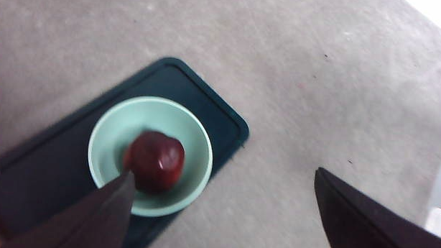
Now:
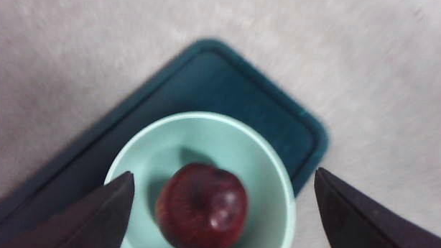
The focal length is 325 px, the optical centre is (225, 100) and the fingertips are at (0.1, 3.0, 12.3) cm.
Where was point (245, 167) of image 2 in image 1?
[185, 137]
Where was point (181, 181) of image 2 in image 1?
[141, 139]
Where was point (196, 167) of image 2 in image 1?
[152, 133]
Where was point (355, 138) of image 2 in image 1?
[269, 135]
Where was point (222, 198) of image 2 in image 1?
[167, 149]
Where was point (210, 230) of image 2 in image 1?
[158, 168]
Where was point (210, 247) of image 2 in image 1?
[158, 180]
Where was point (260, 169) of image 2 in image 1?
[194, 139]
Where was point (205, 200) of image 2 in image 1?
[156, 149]
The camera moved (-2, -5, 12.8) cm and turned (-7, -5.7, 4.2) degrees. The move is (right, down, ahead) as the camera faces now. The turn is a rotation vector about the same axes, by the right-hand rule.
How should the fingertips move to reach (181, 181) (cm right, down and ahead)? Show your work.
Same point in image 1: (141, 139)
Lens distortion: small
Without the rotation = (141, 139) rotated by (7, 5.7, -4.2) degrees = (177, 103)
Disparity in y = 103 - 181 = -78 px
Pixels from centre = 103 - 100 = 3 px
Depth = (focal length * move down - pixels from centre * move ahead) / disparity = (325 * (-5) - 3 * 12.8) / (-78) = (-1625 - 38.4) / (-78) = -1663.4 / (-78) = 21.3 cm
Right of the camera = (x - centre x) * depth / focal length = (181 - 225) * 21.3 / 325 = -2.9 cm
Down from the camera = (y - centre y) * depth / focal length = (181 - 100) * 21.3 / 325 = 5.3 cm
Offset = (right, down, depth) - fingertips = (-2.9, 5.3, 21.3) - (0.1, 3.0, 12.3) = (-3.0, 2.3, 9.0) cm
Between the fingers? no
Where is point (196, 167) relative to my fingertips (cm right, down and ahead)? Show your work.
Same point in image 1: (152, 133)
Lens distortion: small
Without the rotation = (152, 133) rotated by (7, 5.7, -4.2) degrees = (187, 97)
Disparity in y = 97 - 167 = -70 px
Pixels from centre = 97 - 100 = -3 px
Depth = (focal length * move down - pixels from centre * move ahead) / disparity = (325 * (-5) - (-3) * 12.8) / (-70) = (-1625 - (-38.4)) / (-70) = -1586.6 / (-70) = 22.7 cm
Right of the camera = (x - centre x) * depth / focal length = (196 - 225) * 22.7 / 325 = -2.0 cm
Down from the camera = (y - centre y) * depth / focal length = (167 - 100) * 22.7 / 325 = 4.7 cm
Offset = (right, down, depth) - fingertips = (-2.0, 4.7, 22.7) - (0.1, 3.0, 12.3) = (-2.1, 1.7, 10.4) cm
Between the fingers? no
